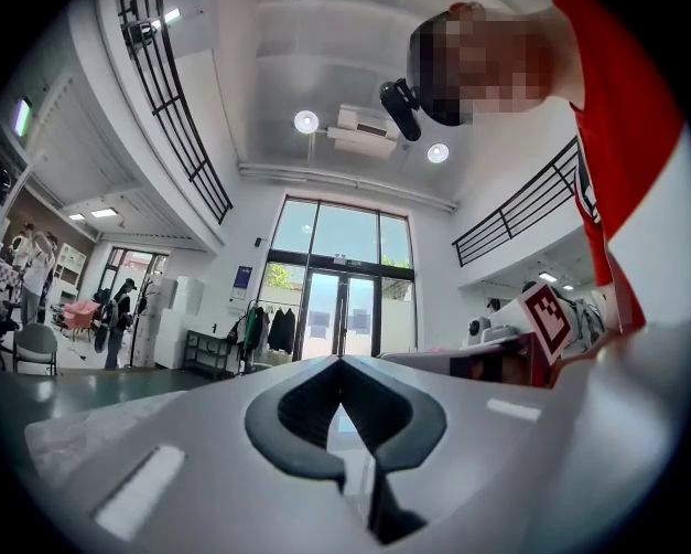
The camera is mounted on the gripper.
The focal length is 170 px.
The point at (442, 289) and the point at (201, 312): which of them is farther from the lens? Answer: The point at (442, 289).
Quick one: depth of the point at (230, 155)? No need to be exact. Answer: Approx. 300 centimetres.
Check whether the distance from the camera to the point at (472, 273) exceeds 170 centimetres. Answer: Yes.
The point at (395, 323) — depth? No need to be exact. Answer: Approx. 372 centimetres.
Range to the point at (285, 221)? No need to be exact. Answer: Approx. 400 centimetres.
